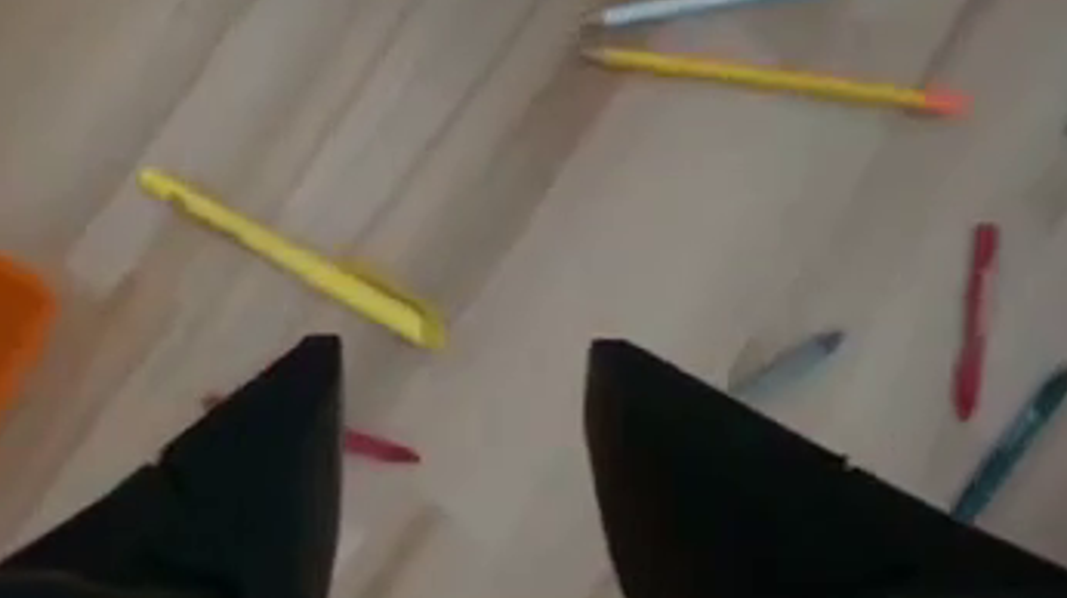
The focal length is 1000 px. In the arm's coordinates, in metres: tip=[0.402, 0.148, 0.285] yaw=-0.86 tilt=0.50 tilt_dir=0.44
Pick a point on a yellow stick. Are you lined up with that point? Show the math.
Yellow stick: pixel (343, 285)
Spot straight below the gripper: (312, 367)
Error right in the image ≈ 0.012 m
Error up in the image ≈ 0.032 m
Image right, in the arm's axes = (cos(yaw), sin(yaw)) = (cos(-0.86), sin(-0.86)) = (0.652, -0.758)
Image up, in the arm's axes = (-sin(yaw), cos(yaw)) = (0.758, 0.652)
Move = error right · image right + error up · image up = 0.012 · (0.652, -0.758) + 0.032 · (0.758, 0.652) = (0.032, 0.012) m
Target = tip + move = (0.402, 0.148) + (0.032, 0.012) = (0.434, 0.160) m
Length of the move = √(0.032² + 0.012²) = 0.034 m
Lined up (within 0.02 m)? 0.034 ≥ 0.02, so no
